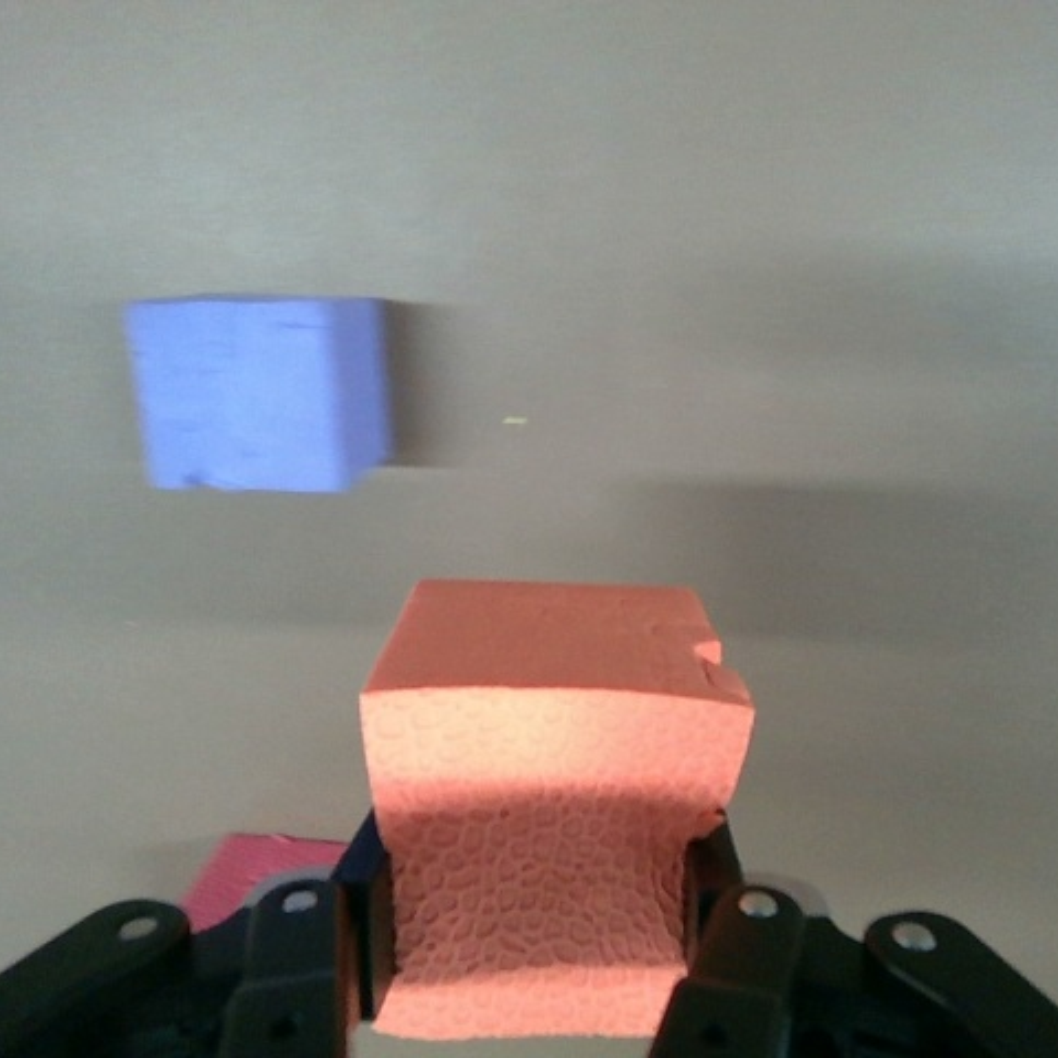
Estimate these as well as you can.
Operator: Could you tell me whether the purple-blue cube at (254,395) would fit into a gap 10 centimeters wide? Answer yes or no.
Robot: yes
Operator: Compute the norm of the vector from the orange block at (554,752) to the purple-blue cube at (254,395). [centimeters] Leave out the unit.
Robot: 18.1
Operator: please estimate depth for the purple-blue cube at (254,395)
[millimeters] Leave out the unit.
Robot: 261
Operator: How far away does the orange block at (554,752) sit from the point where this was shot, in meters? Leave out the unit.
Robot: 0.131
